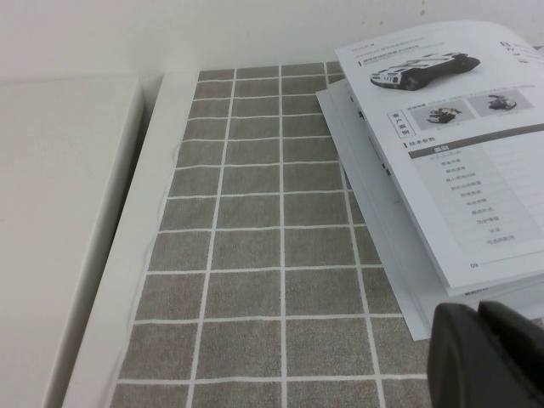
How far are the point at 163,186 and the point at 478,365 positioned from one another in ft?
1.268

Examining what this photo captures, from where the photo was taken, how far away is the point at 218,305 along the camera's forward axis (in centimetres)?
33.5

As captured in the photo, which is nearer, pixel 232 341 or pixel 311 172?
pixel 232 341

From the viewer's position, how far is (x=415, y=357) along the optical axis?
0.964 ft

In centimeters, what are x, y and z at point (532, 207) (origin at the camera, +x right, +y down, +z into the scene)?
(15.3, -0.1, 30.0)

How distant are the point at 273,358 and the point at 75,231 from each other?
0.201 m

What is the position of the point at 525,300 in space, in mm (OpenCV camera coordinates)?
(158, 56, 318)

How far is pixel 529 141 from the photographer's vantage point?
337mm

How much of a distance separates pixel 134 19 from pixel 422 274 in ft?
1.387

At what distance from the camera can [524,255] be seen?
11.05 inches

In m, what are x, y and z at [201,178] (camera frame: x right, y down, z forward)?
(-0.059, -0.027, 0.448)

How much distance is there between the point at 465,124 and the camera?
362 millimetres

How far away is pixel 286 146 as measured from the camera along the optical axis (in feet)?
1.566

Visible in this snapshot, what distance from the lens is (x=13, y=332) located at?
0.333m

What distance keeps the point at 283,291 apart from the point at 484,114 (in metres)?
0.190

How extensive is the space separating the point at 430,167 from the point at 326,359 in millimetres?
141

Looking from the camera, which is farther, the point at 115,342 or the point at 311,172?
the point at 311,172

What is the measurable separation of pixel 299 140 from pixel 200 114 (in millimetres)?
119

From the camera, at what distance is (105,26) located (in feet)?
1.893

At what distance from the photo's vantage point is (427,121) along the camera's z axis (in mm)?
373

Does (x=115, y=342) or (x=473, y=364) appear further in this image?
(x=115, y=342)

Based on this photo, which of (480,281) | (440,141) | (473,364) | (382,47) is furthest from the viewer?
(382,47)

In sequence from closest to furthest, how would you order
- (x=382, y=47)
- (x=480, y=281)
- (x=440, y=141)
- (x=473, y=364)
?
(x=473, y=364), (x=480, y=281), (x=440, y=141), (x=382, y=47)
